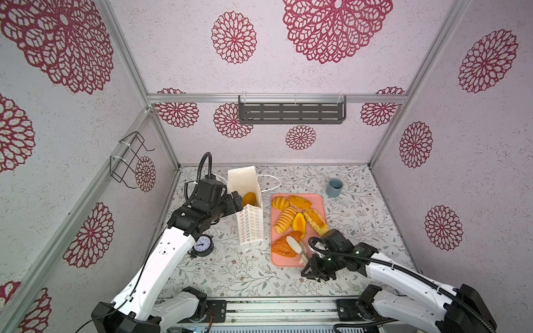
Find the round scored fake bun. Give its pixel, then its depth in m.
(280, 202), 1.018 m
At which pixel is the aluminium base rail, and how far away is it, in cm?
(348, 310), 75.0 cm
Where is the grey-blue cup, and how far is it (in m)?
(334, 188), 1.045 m
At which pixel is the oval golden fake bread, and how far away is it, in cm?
(298, 202), 101.2 cm
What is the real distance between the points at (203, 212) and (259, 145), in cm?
71.9
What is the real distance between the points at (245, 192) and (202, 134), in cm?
41.9
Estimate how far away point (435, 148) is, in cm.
83.0
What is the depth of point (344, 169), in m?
1.226
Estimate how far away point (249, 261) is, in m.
0.877
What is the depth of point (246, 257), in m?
0.888
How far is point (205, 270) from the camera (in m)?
0.854
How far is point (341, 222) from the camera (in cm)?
100.0
